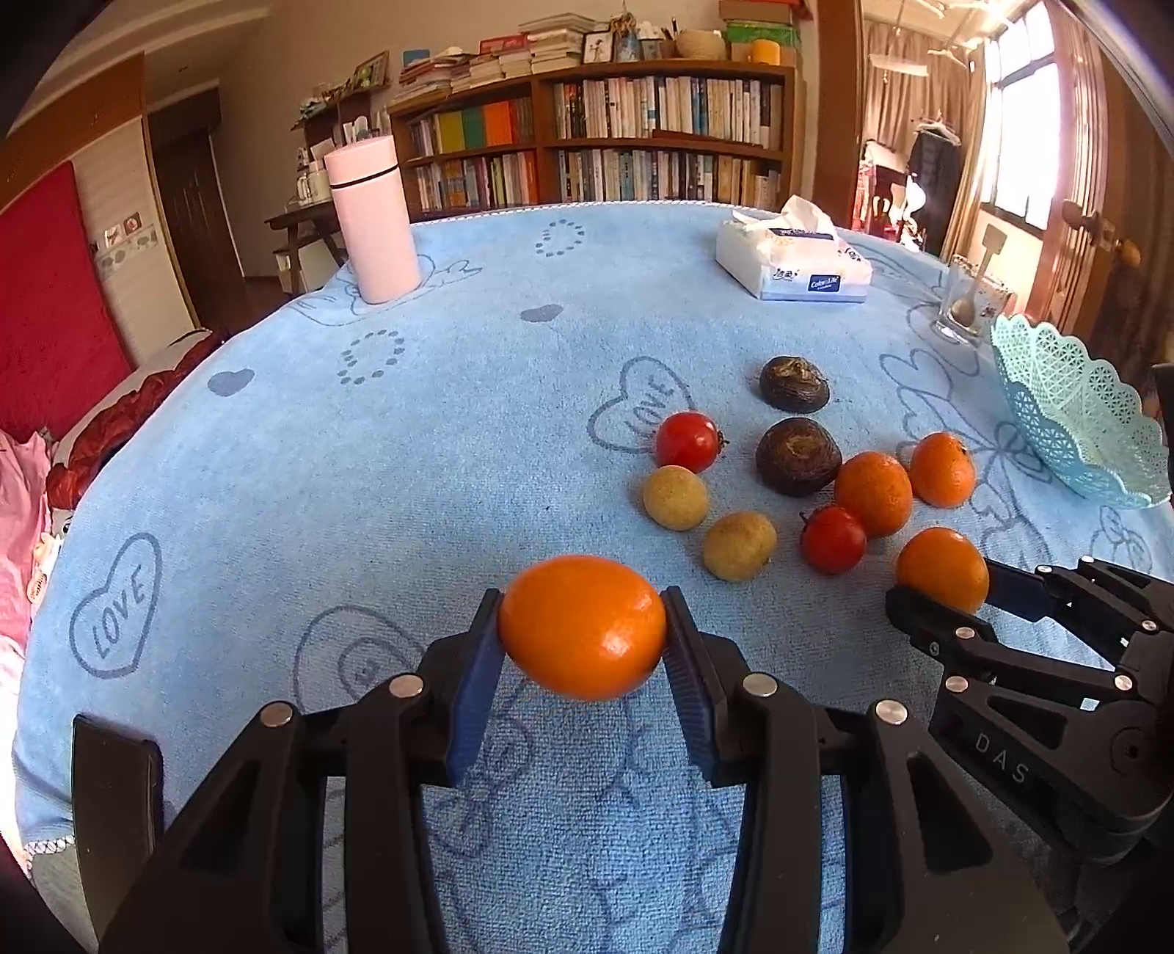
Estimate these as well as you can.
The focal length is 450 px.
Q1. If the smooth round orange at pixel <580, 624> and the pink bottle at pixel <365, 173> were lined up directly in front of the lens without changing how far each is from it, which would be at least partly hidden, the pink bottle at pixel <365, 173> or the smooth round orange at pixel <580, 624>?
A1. The pink bottle.

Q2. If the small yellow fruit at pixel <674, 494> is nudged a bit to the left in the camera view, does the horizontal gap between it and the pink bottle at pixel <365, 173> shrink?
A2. Yes.

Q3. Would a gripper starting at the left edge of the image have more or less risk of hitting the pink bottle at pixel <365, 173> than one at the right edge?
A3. More.

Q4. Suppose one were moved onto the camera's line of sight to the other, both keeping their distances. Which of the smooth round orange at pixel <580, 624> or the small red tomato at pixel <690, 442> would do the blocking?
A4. The smooth round orange.

